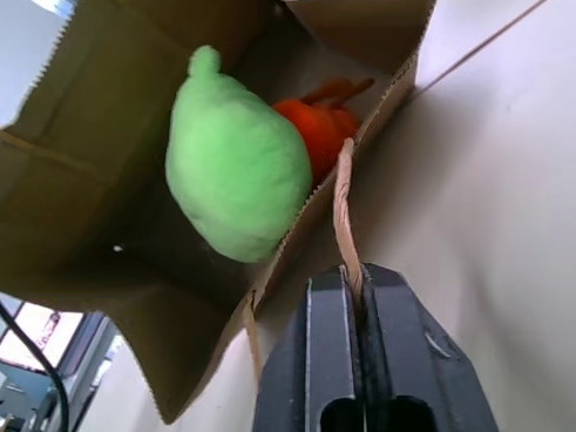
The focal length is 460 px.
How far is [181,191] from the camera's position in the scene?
0.203 metres

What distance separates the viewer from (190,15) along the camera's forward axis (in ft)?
0.777

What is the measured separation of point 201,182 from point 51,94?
0.080m

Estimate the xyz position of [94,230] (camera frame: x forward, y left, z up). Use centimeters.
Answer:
(26.6, 10.8, -0.9)

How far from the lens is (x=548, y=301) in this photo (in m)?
0.115

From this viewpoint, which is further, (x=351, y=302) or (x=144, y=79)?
(x=144, y=79)

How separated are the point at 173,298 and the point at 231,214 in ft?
0.280

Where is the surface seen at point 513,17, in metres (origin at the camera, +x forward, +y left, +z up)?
(0.198, -0.097, 0.085)

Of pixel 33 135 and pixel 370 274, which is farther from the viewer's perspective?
pixel 33 135

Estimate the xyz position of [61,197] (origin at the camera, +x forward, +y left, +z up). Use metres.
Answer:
(0.238, 0.113, 0.009)

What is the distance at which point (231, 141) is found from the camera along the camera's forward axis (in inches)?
7.48

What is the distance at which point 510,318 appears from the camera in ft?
0.394

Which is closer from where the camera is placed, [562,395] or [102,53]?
[562,395]

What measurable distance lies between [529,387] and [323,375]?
7.0cm

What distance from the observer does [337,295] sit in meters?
0.078

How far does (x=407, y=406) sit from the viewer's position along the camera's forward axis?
2.35 inches

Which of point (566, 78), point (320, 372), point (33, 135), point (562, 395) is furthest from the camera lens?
point (33, 135)

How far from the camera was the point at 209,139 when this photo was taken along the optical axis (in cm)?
19.1

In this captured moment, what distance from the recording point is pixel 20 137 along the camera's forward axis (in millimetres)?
210

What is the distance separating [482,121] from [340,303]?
133 mm

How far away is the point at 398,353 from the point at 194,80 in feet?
0.550

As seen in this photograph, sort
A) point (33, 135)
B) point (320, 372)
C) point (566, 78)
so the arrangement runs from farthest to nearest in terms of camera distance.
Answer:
point (33, 135), point (566, 78), point (320, 372)

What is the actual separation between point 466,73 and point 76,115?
0.178 metres
